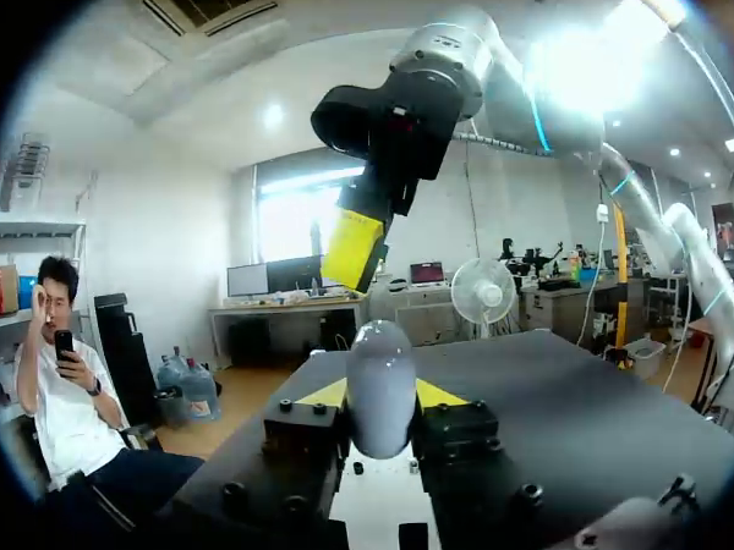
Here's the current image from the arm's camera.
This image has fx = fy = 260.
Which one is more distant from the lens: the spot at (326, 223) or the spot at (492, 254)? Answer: spot at (326, 223)
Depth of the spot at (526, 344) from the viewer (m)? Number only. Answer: 0.54
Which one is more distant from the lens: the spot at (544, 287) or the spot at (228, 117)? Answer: spot at (228, 117)
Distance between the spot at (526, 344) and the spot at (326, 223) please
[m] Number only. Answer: 2.81
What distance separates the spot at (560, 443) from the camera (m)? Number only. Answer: 0.19
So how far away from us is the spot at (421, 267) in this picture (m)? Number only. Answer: 2.55
